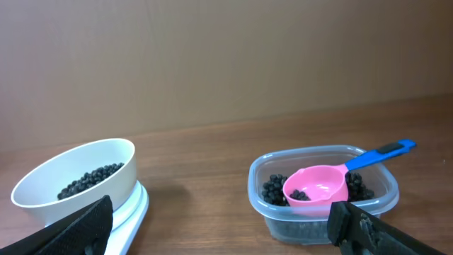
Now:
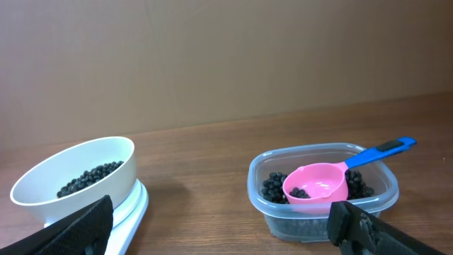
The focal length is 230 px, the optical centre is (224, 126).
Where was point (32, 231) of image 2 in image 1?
[31, 232]
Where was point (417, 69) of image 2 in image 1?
[417, 72]
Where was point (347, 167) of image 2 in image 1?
[348, 169]
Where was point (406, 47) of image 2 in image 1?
[406, 50]
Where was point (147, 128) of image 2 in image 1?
[147, 130]
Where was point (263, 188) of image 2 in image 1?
[263, 190]
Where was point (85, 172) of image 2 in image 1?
[86, 174]
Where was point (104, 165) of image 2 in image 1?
[104, 167]
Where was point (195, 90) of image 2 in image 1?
[195, 92]
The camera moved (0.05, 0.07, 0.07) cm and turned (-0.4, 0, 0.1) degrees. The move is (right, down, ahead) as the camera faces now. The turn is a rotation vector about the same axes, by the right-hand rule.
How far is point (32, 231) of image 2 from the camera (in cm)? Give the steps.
In image 1: (31, 232)
Lens distortion: small
Without the rotation = (31, 232) rotated by (0.4, 0, -0.1) degrees = (32, 230)
Parallax in y = 230 - 231 = -1 px, too small to triangulate
Depth by eye ~ 37.8 cm
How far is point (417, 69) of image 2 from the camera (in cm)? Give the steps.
In image 1: (417, 72)
Lens distortion: small
Without the rotation = (417, 72) rotated by (0.4, 0, -0.1) degrees = (417, 70)
Parallax in y = 70 - 69 = 1 px, too small to triangulate
Depth by eye ~ 54.3 cm
